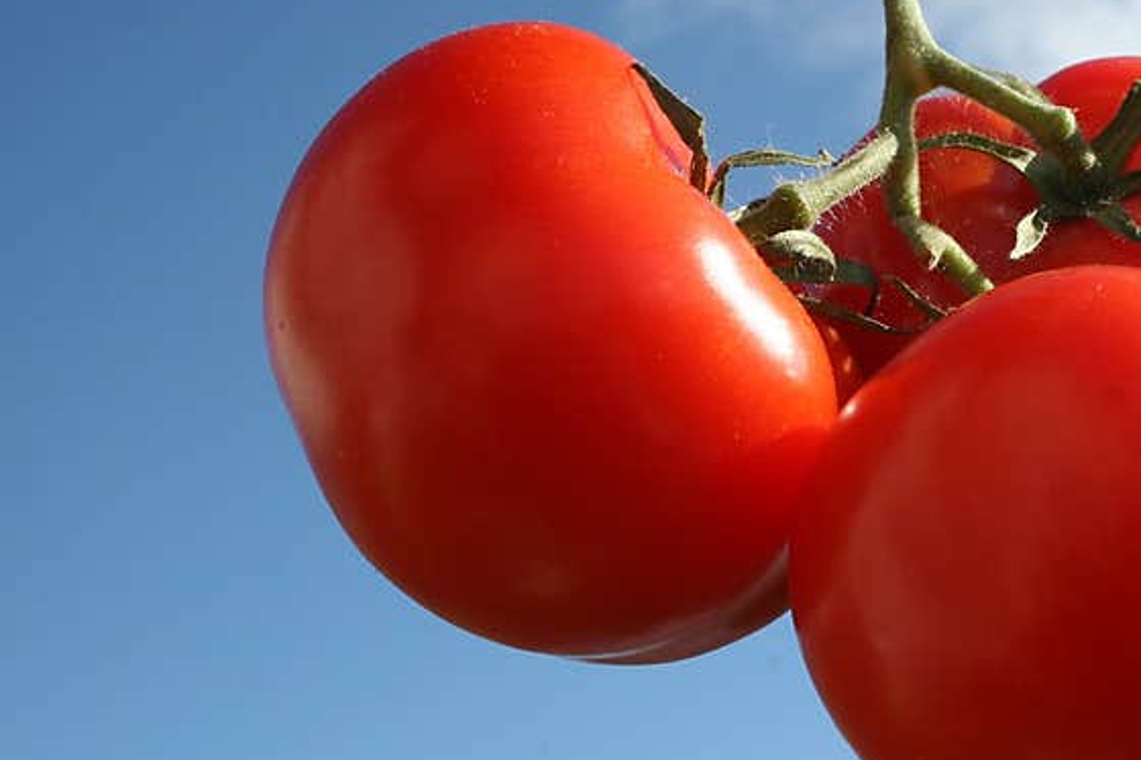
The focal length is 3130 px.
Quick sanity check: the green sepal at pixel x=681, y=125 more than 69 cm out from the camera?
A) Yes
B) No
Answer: B
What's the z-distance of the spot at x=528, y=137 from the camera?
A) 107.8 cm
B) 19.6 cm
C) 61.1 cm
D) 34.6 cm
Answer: D
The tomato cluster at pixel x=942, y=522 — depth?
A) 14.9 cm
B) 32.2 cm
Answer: B
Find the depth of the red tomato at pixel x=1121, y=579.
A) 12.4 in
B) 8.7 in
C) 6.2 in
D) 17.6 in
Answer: A
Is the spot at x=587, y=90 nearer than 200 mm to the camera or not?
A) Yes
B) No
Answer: B
